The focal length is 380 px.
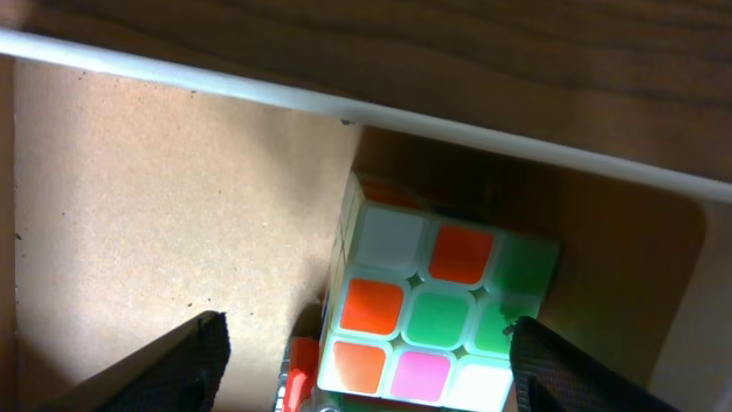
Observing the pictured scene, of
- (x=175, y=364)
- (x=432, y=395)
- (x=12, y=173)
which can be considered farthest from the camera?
(x=12, y=173)

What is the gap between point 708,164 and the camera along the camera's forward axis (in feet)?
0.548

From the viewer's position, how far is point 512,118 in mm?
155

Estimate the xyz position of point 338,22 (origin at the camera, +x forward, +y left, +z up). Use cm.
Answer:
(14.1, 1.0, 6.8)

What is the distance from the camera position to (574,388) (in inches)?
2.70

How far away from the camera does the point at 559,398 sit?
7.5 centimetres

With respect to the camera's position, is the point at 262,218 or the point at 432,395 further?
the point at 262,218

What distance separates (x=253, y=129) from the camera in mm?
146

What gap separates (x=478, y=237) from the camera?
10.3cm

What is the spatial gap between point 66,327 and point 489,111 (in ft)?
0.647

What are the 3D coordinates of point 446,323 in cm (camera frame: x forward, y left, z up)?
(10.7, -2.3, -3.3)

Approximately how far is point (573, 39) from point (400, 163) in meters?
0.084

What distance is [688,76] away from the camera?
0.515 feet

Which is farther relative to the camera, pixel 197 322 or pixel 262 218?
pixel 262 218

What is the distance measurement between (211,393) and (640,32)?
195mm

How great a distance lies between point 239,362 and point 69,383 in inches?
2.90

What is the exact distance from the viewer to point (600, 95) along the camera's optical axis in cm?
15.6

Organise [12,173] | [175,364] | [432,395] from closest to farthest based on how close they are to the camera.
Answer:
1. [175,364]
2. [432,395]
3. [12,173]

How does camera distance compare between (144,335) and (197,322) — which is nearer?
(197,322)

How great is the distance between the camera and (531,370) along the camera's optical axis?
0.278 feet

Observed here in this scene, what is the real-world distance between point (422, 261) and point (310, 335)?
0.086 meters

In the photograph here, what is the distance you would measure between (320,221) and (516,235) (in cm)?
7.9

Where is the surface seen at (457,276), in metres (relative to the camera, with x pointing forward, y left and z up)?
(0.105, -0.025, -0.020)
